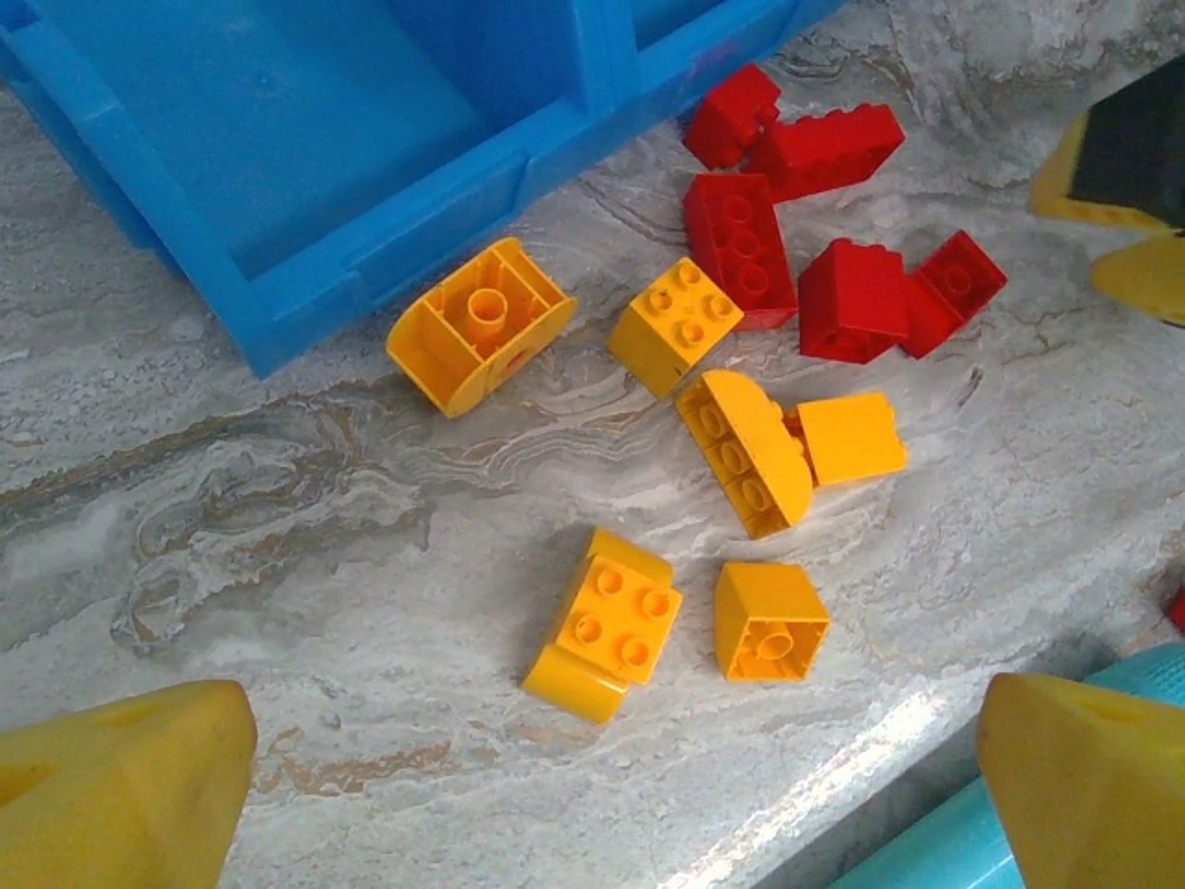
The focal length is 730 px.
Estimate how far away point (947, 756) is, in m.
0.280
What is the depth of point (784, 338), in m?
0.314
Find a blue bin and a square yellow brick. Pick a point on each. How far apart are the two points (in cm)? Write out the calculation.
Blue bin: at (306, 152), depth ≈ 28.5 cm
Square yellow brick: at (680, 315), depth ≈ 26.2 cm
Offset across the image ≈ 16.0 cm
Depth offset = 28.5 - 26.2 = 2.3 cm
Total distance = sqrt(offset across the image^2 + depth offset^2) = sqrt(16.0^2 + 2.3^2) = 16.2 cm
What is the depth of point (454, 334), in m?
0.237
